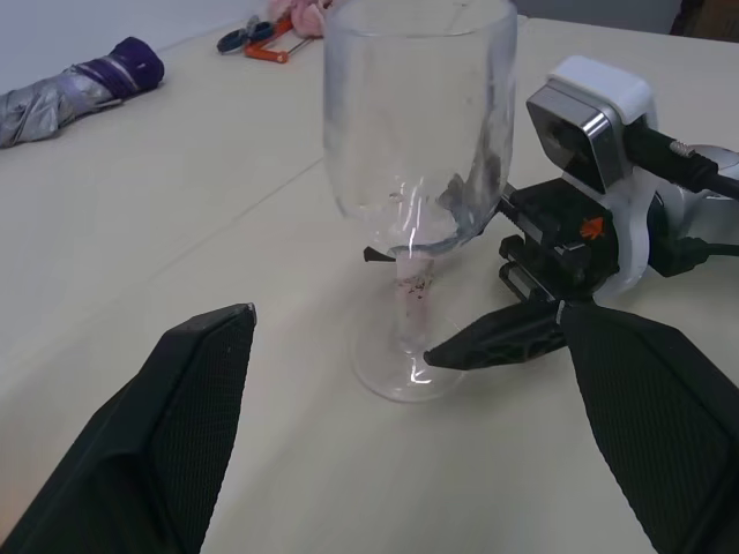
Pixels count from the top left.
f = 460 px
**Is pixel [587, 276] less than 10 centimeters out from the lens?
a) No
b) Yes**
a)

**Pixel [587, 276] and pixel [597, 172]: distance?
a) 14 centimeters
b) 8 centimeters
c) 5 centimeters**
c)

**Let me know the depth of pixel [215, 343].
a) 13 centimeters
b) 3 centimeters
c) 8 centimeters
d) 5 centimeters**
c)

